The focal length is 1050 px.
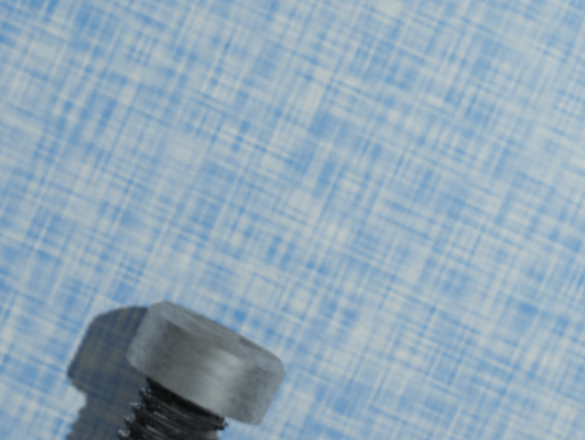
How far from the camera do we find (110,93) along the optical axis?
226 millimetres

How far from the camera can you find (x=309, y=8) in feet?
0.753

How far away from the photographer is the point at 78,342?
8.85 inches

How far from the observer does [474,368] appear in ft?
0.762

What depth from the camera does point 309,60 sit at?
0.229 meters
